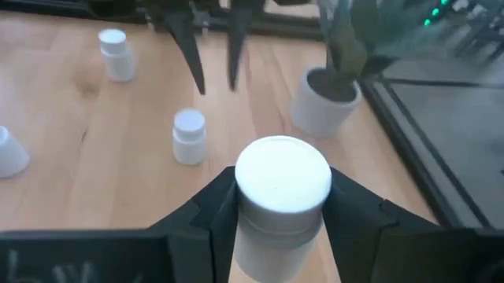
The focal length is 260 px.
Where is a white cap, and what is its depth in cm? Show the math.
Position in the image: (282, 169)
Opposite edges: (283, 136), (283, 233)
Size in the image = 233 - 136 = 97 px
True size ≈ 3.9 cm
Depth = focal length · true size / size in the image = 260 · 3.9 / 97 = 10.5 cm
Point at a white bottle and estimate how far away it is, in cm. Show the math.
Position in the image: (116, 51)
Opposite edges: (110, 29), (125, 81)
Size in the image = √((125 - 110)² + (81 - 29)²) = 54 px
True size ≈ 7.7 cm
Depth = focal length · true size / size in the image = 260 · 7.7 / 54 = 37.1 cm
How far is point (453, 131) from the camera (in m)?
1.979
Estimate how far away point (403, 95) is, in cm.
214.2
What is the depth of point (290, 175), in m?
0.094
